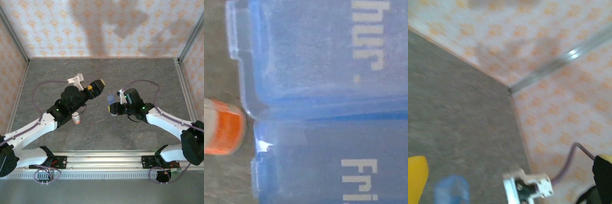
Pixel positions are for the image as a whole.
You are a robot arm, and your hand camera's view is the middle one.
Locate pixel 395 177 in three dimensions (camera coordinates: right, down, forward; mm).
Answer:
(17, 15, 65)

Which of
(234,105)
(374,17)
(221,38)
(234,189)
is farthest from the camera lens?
(221,38)

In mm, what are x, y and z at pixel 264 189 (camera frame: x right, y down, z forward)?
(-8, 18, 71)

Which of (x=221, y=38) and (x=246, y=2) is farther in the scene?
(x=221, y=38)

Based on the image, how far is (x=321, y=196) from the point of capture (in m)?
0.07

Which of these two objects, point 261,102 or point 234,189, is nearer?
point 261,102

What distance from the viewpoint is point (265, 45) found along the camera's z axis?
0.07 metres

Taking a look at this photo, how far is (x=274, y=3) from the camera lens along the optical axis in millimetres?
66

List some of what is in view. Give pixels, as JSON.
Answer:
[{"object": "orange band", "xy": [225, 128]}]

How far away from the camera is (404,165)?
64 mm

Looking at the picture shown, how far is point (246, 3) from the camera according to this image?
0.224 feet

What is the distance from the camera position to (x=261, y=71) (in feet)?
0.23

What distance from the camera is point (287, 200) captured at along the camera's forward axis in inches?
2.77

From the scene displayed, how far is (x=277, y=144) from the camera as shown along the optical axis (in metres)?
0.07

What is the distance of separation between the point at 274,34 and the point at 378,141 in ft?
0.09

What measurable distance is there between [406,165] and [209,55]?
32.0cm

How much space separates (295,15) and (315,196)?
0.04 meters

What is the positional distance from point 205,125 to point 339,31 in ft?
0.74
